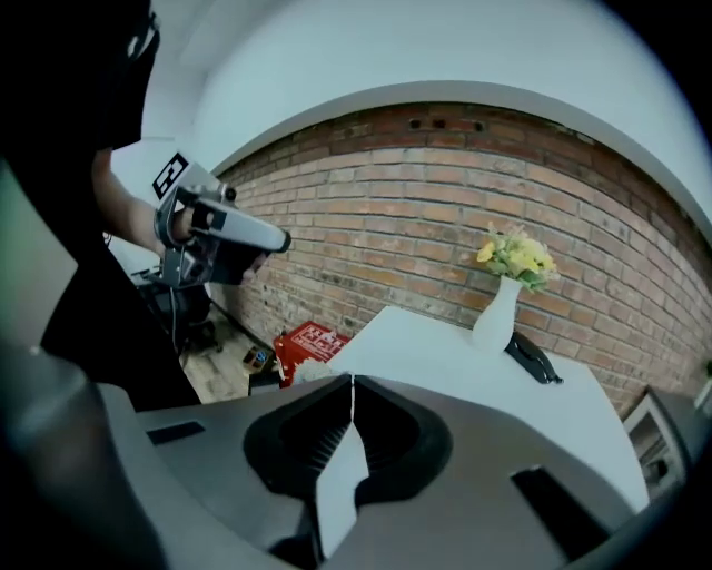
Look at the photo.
Relative to the camera, pixel 359,199 sits at a depth of 55.1 centimetres.
Between the table at 445,356 and pixel 289,226, the one that comes first in depth is the table at 445,356.
Measured from the camera, pixel 387,271 is 57.1 centimetres away.
The distance of pixel 307,372 from pixel 387,271 is about 43.0 centimetres.
